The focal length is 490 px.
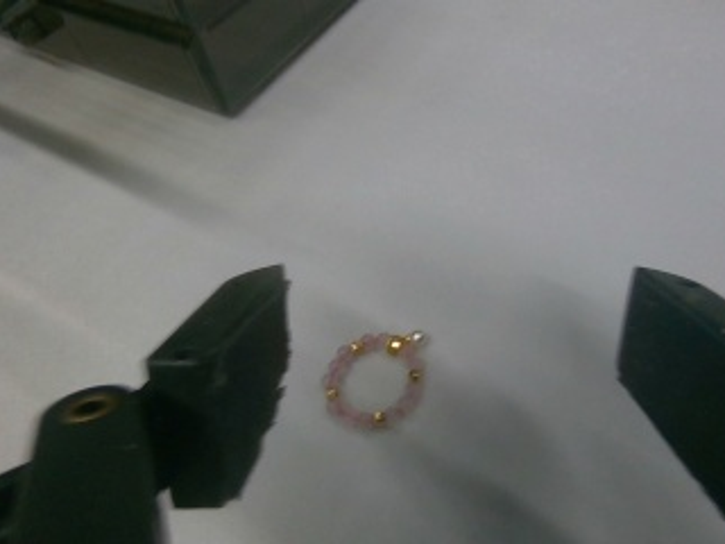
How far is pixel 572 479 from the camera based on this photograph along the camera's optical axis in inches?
4.44

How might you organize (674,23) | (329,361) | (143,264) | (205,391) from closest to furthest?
(205,391), (329,361), (143,264), (674,23)

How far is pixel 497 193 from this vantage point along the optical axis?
0.536ft

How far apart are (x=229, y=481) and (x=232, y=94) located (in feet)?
0.532

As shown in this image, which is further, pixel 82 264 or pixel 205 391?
pixel 82 264

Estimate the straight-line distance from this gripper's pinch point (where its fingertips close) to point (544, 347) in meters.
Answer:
0.040

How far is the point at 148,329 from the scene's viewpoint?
0.507 ft

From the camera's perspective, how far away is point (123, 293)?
0.537 feet

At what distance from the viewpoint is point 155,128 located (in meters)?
0.208

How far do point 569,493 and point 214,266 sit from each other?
0.122 m

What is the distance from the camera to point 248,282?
9.1cm

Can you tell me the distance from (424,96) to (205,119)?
90mm

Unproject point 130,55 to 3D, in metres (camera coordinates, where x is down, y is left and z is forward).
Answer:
(-0.087, 0.092, 0.204)

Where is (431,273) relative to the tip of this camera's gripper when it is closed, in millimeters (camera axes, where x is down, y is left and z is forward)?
(-6, -3, 39)

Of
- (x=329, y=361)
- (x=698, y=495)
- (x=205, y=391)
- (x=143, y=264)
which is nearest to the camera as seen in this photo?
(x=205, y=391)

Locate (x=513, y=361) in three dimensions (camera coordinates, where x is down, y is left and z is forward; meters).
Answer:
(0.024, -0.041, 0.131)

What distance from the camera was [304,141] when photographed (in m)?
0.191

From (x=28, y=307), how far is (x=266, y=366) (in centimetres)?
12.1

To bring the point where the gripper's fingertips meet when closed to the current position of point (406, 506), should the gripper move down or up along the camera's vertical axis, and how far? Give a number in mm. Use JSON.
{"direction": "down", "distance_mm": 49}

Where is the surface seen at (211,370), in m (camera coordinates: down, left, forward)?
(0.013, 0.020, 0.068)

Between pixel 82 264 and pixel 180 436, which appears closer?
pixel 180 436

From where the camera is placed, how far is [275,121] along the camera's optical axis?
200mm

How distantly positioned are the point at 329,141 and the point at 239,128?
0.039 meters

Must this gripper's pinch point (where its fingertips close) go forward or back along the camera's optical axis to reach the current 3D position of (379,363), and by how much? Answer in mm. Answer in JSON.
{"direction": "forward", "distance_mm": 26}

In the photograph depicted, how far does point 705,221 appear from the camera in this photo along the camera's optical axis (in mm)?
145

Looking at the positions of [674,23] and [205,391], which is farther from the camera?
[674,23]

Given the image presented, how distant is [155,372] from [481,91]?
0.557 feet
